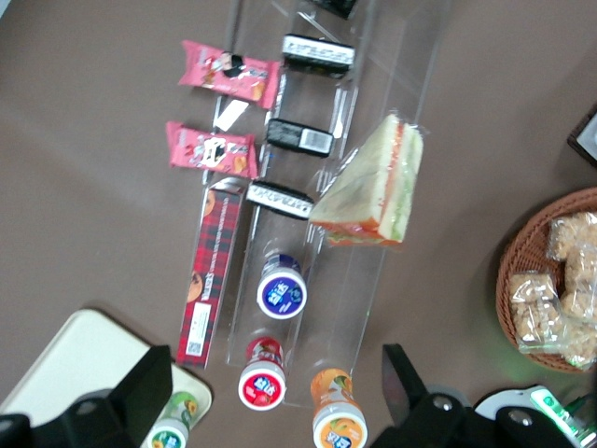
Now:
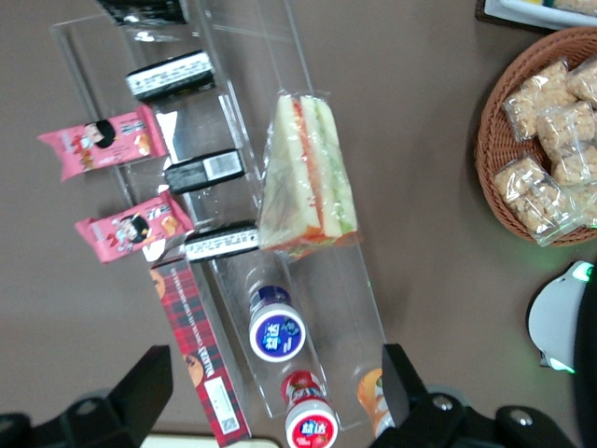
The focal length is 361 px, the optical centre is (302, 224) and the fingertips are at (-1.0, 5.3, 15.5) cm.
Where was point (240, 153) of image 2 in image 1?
[334, 139]
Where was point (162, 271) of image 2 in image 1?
[217, 195]
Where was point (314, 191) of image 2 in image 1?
[385, 196]
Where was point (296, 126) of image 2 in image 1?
[393, 142]
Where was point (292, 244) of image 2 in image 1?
[342, 227]
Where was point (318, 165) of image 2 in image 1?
[396, 180]
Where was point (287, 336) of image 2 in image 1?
[289, 300]
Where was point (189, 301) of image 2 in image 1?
[223, 232]
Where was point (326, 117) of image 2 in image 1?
[417, 149]
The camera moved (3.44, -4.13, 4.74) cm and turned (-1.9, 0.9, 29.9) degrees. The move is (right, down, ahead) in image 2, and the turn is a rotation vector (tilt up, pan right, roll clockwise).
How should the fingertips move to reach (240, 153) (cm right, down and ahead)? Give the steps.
Same point in image 1: (334, 139)
Lens distortion: small
Without the rotation = (334, 139) rotated by (1.9, -0.9, -29.9) degrees = (279, 124)
Shift in x = 279 − 240 = 39 px
Pixels from centre = 279 − 302 = -23 px
Depth = (focal length × move right − pixels from centre × move ahead) ÷ shift = (361 × 3.44 − (-23) × 4.74) ÷ 39 = (1241.84 − (-109.02)) ÷ 39 = 1350.86 ÷ 39 = 34.6 cm
Right of the camera = (x − centre x) × depth ÷ focal length = (240 − 302) × 34.6 ÷ 361 = -5.9 cm
Down from the camera = (y − centre y) × depth ÷ focal length = (153 − 224) × 34.6 ÷ 361 = -6.8 cm
Offset = (right, down, depth) − fingertips = (-5.9, -6.8, 34.6) − (-1.0, 5.3, 15.5) = (-4.9, -12.1, 19.1) cm
If I closed now, would that point be between the fingertips? no
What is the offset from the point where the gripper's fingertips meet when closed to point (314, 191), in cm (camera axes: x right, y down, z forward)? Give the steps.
Same point in image 1: (385, 196)
Lens distortion: small
Without the rotation = (385, 196) rotated by (1.9, -0.9, -29.9) degrees = (352, 148)
Shift in y = 148 − 191 = -43 px
Pixels from centre = 148 − 224 = -76 px
Depth = (focal length × move down − pixels from centre × move ahead) ÷ shift = (361 × (-4.13) − (-76) × 4.74) ÷ (-43) = (-1490.93 − (-360.24)) ÷ (-43) = -1130.69 ÷ (-43) = 26.3 cm
Right of the camera = (x − centre x) × depth ÷ focal length = (314 − 302) × 26.3 ÷ 361 = 0.9 cm
Down from the camera = (y − centre y) × depth ÷ focal length = (191 − 224) × 26.3 ÷ 361 = -2.4 cm
Offset = (right, down, depth) − fingertips = (0.9, -2.4, 26.3) − (-1.0, 5.3, 15.5) = (1.9, -7.7, 10.8) cm
If I closed now, would that point be between the fingertips? no
